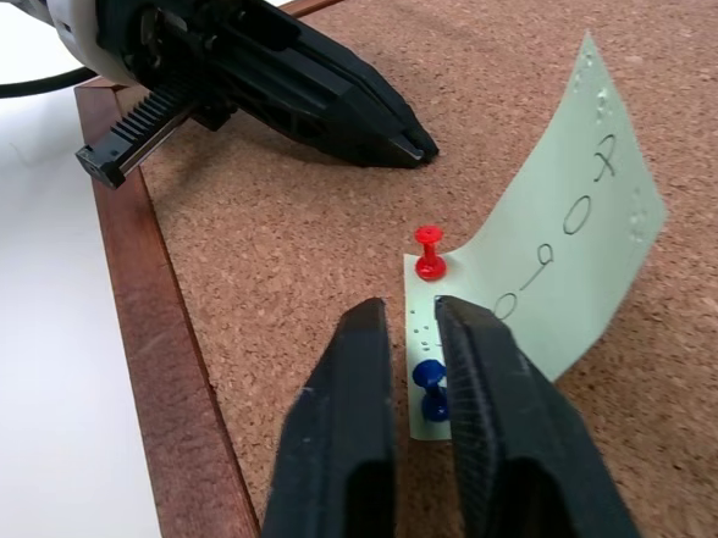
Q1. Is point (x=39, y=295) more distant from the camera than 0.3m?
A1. No.

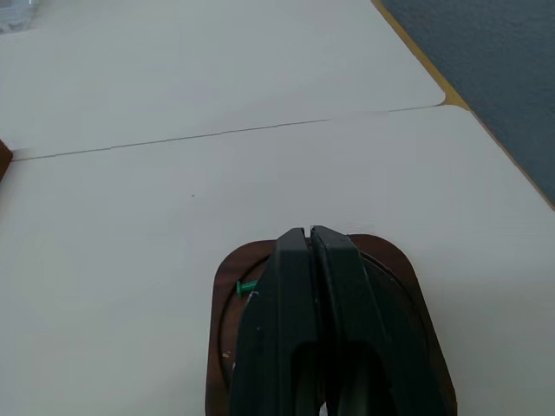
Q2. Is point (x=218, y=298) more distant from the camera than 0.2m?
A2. No.

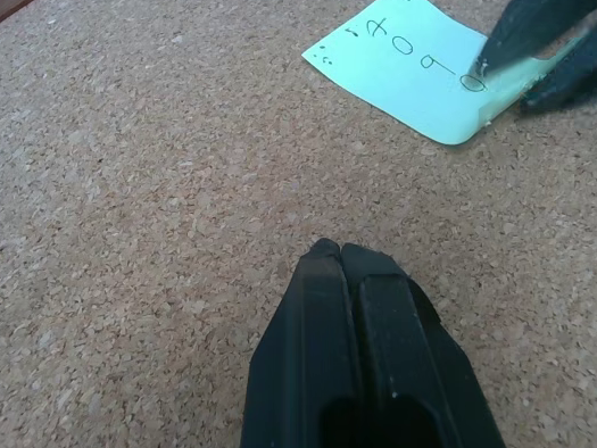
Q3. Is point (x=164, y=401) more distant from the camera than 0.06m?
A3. Yes.

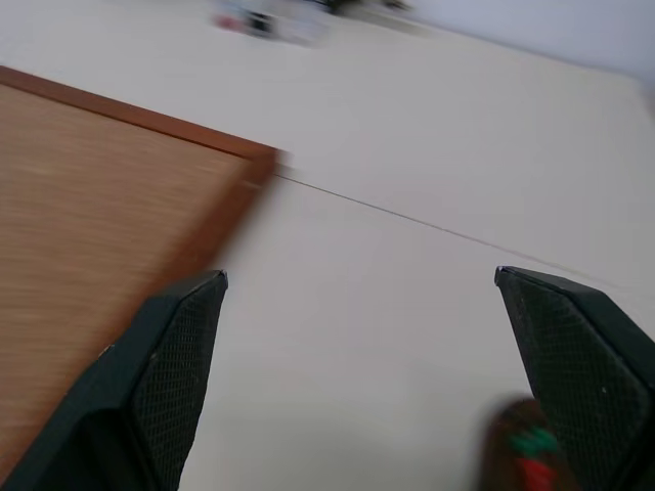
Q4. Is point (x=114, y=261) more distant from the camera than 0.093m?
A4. Yes.

